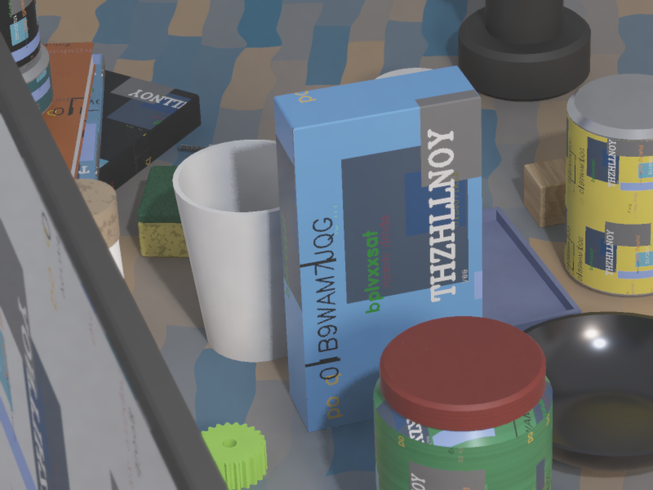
Query: Report the depth value at the gear at (237, 453). In m, please. Number only.
Result: 1.28
Query: What's the z-distance of the jar at (463, 408) from the camera, in m? Number only.
Result: 1.14
Query: If you measured straight from the jar at (463, 408) to the spot at (178, 370) with a ruler, what would you get, in m? Number only.
Result: 0.28
Query: Which is closest to the camera between the spot at (131, 267) and the box at (374, 227)?
Result: box at (374, 227)
